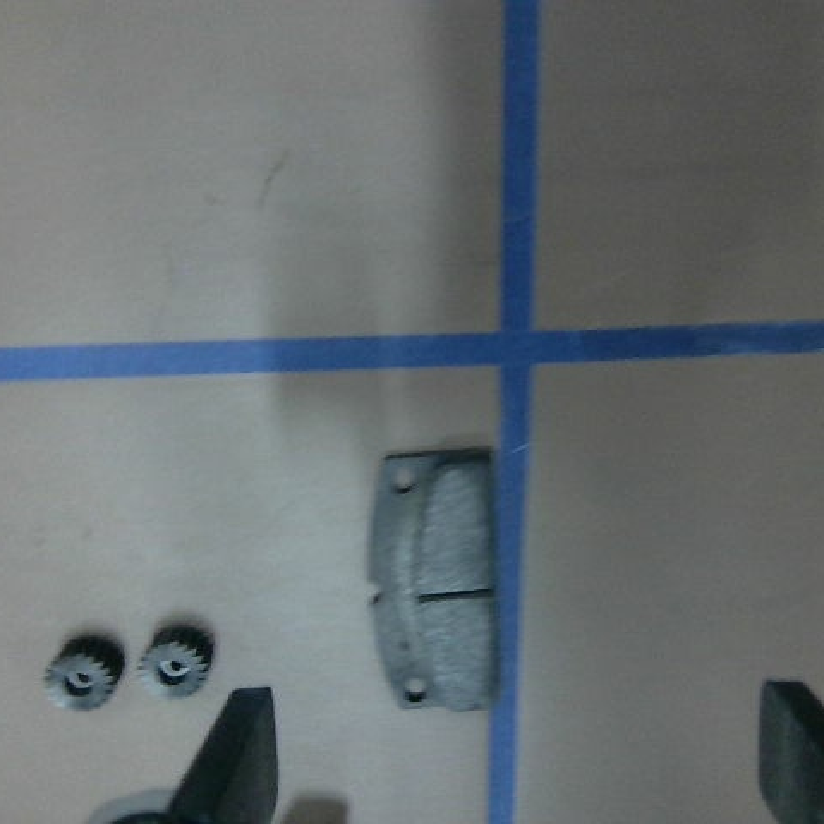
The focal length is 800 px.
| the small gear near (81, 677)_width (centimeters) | 2.1 |
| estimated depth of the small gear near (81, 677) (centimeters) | 25.9 |
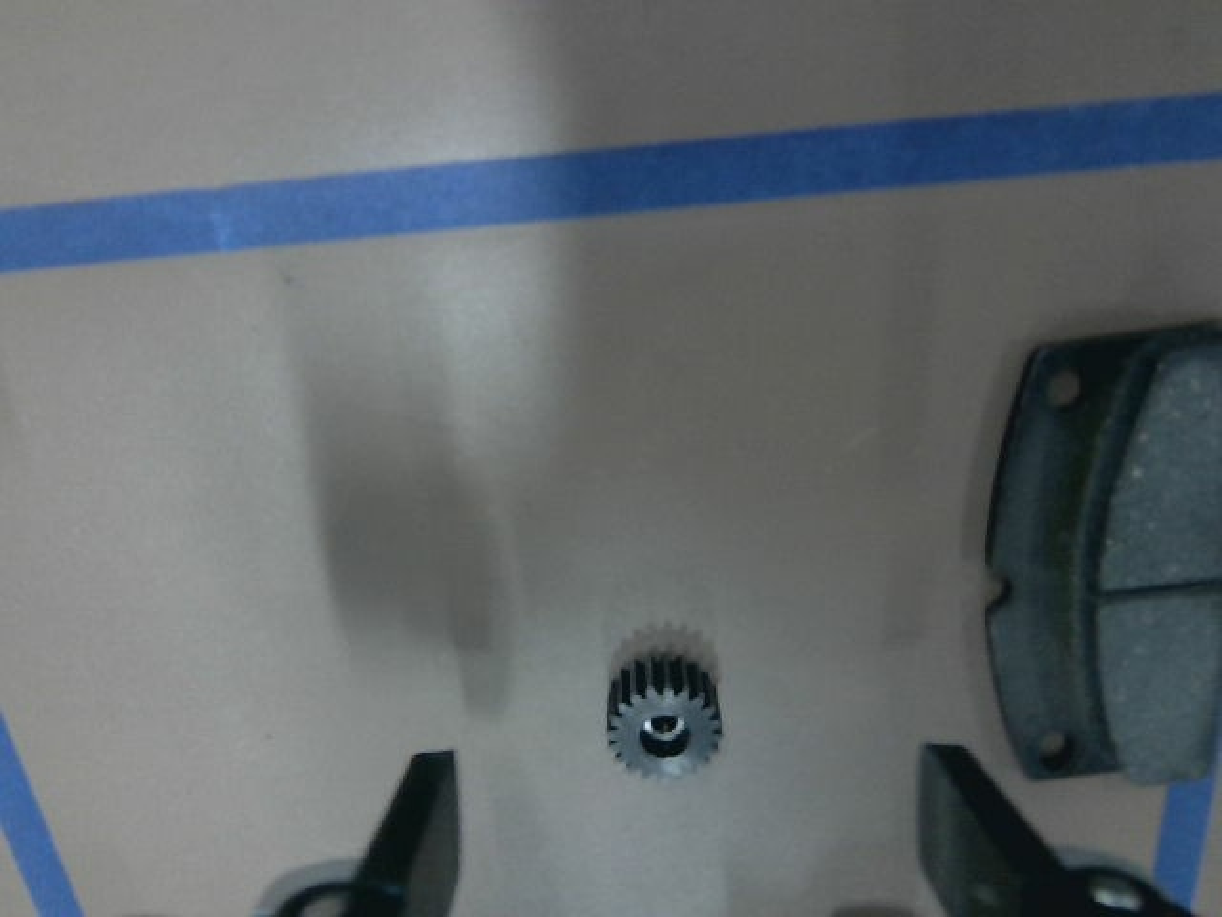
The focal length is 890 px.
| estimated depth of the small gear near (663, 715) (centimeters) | 16.4 |
